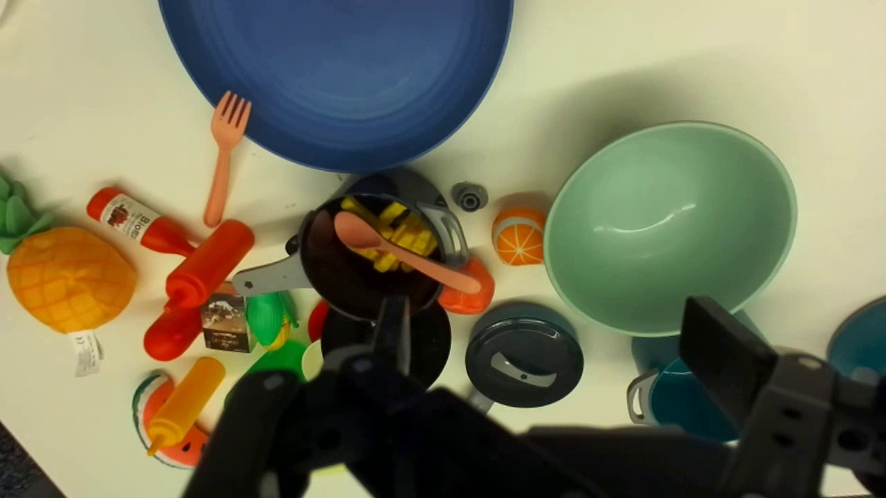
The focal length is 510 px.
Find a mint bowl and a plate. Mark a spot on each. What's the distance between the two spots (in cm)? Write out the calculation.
Mint bowl: pixel (671, 229), depth ≈ 42.1 cm
Plate: pixel (347, 63), depth ≈ 39.6 cm
Gap across the image ≈ 29.3 cm
Depth gap = 42.1 - 39.6 = 2.5 cm
Total distance = √(gap across the image² + depth gap²) = √(29.3² + 2.5²) = 29.4 cm
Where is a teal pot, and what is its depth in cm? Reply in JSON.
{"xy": [693, 400], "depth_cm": 48.3}
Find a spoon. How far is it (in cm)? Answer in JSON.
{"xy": [408, 259], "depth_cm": 39.7}
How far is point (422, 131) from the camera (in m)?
0.404
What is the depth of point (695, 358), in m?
0.151
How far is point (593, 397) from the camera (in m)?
0.542
